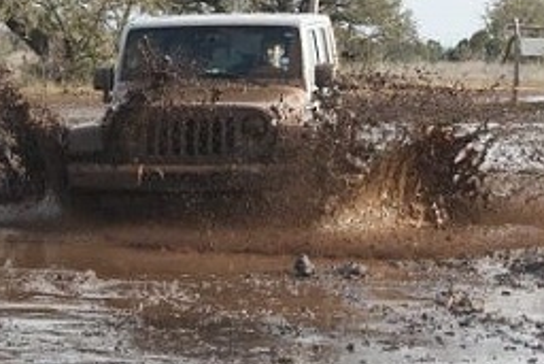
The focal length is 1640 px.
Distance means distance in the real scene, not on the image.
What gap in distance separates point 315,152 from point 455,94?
1579 millimetres

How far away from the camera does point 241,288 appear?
35.6ft

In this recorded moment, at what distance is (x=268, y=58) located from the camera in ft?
47.5

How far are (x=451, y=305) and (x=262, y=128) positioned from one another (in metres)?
3.47

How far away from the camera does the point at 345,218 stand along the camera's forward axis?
44.9 feet

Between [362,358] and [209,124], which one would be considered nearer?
[362,358]

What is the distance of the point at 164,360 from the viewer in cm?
829

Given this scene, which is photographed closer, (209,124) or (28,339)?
(28,339)

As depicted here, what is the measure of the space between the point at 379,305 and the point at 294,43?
189 inches

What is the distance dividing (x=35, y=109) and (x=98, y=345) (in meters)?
6.77

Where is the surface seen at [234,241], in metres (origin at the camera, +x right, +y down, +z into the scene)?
(-0.30, 0.47, 13.02)

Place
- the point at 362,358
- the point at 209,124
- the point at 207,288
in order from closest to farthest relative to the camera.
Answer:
the point at 362,358 → the point at 207,288 → the point at 209,124

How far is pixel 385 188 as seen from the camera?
14.1m

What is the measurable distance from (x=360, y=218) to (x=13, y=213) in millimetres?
3178

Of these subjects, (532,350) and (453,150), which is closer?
(532,350)

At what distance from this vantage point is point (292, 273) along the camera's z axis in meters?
11.5

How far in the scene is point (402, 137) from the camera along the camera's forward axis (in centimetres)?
1404

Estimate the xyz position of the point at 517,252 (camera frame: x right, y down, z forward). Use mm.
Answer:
(1924, 550, 12981)

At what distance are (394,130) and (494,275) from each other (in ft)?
8.29

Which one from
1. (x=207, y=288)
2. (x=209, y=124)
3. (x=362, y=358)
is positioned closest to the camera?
(x=362, y=358)

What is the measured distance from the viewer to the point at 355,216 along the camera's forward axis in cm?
1377

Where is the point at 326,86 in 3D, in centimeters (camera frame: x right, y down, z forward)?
(47, -82, 1415)

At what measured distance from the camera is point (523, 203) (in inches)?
632
